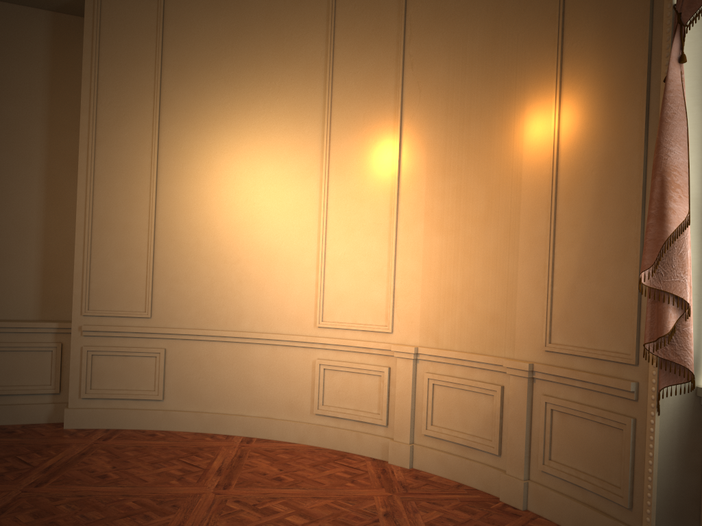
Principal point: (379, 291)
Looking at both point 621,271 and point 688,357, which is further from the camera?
point 621,271

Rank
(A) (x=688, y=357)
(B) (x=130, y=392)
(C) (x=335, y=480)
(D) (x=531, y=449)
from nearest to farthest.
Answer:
(A) (x=688, y=357) < (D) (x=531, y=449) < (C) (x=335, y=480) < (B) (x=130, y=392)

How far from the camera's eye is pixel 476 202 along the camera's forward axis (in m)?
4.14

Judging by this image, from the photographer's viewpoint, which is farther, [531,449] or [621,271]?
[531,449]

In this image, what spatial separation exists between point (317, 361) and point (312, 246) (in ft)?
3.08

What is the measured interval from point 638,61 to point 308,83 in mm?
2792

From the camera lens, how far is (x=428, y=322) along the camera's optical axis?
4.41m

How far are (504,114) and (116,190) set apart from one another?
3362mm

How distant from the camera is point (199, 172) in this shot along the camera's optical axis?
5271mm

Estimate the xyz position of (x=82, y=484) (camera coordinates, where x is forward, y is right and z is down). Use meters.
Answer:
(3.79, -1.85, 1.21)

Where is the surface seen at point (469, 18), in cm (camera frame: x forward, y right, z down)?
(423, 63, -190)

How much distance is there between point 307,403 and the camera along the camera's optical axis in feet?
16.4

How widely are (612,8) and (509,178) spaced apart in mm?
1106

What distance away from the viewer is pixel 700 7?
2.73m

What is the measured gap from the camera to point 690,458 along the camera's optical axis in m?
2.93

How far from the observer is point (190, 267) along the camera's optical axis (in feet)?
17.3

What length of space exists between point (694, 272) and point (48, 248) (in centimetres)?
529

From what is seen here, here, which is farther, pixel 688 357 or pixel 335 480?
pixel 335 480

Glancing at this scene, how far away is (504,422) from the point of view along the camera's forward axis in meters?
3.89

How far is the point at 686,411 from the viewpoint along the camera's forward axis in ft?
9.61

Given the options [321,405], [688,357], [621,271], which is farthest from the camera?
[321,405]

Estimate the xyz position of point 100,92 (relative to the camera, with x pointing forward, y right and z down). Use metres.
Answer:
(5.23, -2.40, -1.71)

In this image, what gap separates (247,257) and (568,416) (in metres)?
2.99
